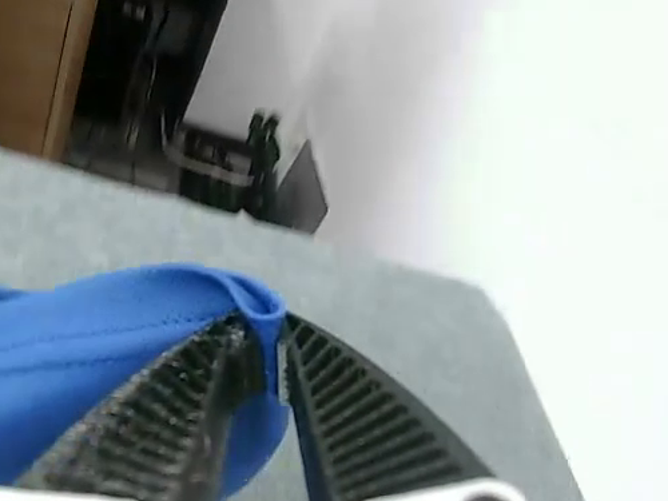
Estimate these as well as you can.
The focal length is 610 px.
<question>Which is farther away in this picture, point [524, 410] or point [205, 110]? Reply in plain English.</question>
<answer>Comparing point [524, 410] with point [205, 110], the object at greater depth is point [205, 110].</answer>
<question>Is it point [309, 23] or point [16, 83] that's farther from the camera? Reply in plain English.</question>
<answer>Of point [309, 23] and point [16, 83], the more distant from the viewpoint is point [309, 23].</answer>
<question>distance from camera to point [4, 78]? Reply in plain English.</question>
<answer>Point [4, 78] has a depth from the camera of 1079 millimeters.</answer>
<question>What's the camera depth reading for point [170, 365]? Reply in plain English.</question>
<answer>The camera depth at point [170, 365] is 109 millimeters.</answer>
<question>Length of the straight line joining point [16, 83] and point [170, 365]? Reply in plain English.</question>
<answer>The segment joining point [16, 83] and point [170, 365] has a length of 1181 millimeters.</answer>
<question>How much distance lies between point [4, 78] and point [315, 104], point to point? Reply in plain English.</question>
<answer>Between point [4, 78] and point [315, 104], the distance is 657 millimeters.</answer>
